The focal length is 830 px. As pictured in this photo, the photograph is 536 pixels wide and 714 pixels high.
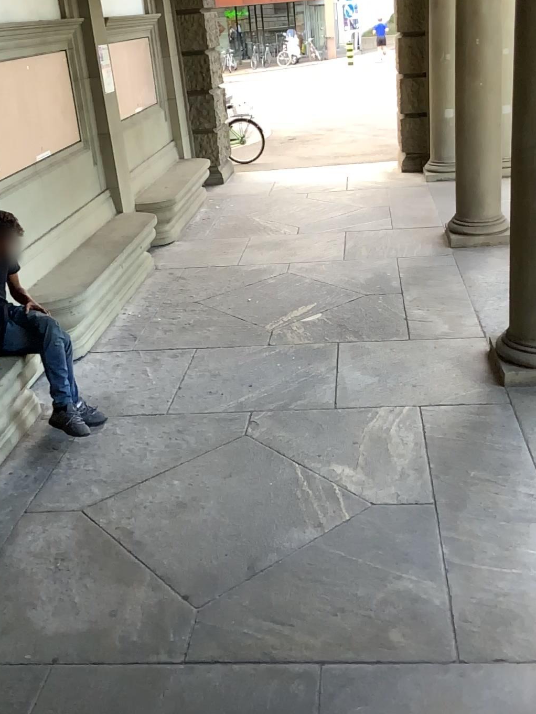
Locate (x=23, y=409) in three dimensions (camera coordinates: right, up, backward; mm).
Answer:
(-1393, -294, -4856)

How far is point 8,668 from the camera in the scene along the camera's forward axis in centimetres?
316

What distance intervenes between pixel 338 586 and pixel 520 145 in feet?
9.00

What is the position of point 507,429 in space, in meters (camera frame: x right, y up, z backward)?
(1.28, -0.38, -4.44)

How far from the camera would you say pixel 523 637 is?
306 centimetres

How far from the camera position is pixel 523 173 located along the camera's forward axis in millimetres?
4694

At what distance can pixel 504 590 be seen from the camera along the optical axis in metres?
3.29

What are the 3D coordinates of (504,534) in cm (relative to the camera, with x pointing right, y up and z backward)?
(101, -76, -361)

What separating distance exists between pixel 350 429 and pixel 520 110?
6.73ft

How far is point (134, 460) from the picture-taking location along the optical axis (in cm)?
447

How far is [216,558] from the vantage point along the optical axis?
12.0 feet

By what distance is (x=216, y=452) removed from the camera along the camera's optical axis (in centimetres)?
448

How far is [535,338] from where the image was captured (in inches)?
194

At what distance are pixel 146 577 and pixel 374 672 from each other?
1.07 meters

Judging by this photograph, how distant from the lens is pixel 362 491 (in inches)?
158
